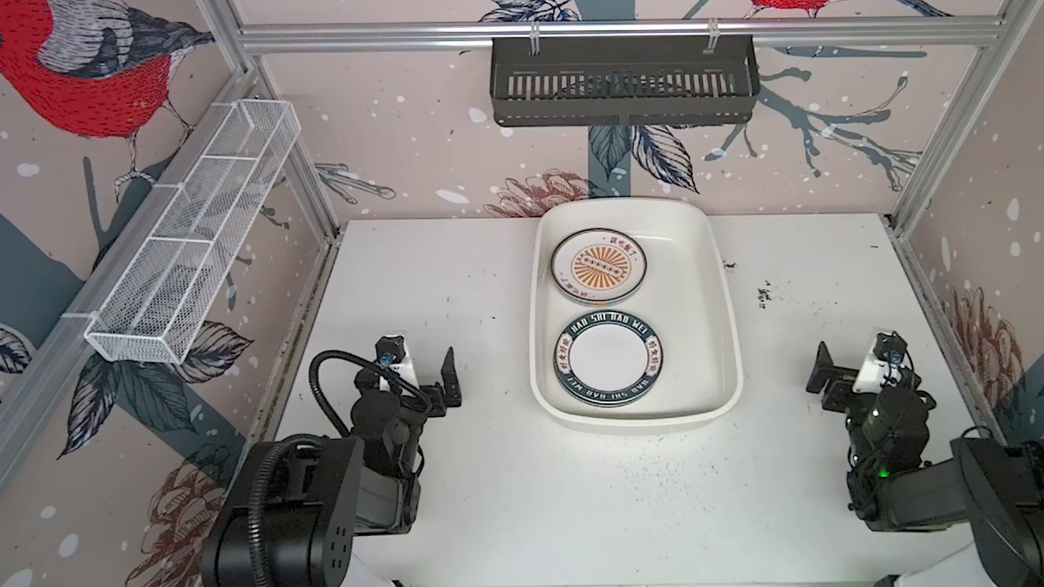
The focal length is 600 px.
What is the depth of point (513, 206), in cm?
124.8
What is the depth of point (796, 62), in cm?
101.9
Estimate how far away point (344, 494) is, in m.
0.496
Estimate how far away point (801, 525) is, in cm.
84.8
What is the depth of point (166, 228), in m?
0.754
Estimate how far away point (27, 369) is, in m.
0.600
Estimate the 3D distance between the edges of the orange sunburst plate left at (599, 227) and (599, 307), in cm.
17.1
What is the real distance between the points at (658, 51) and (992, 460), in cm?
71.1
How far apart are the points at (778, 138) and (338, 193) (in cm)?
87.3
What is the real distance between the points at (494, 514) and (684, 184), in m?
0.715
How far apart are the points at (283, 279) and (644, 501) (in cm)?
78.9
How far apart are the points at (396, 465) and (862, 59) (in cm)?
94.8
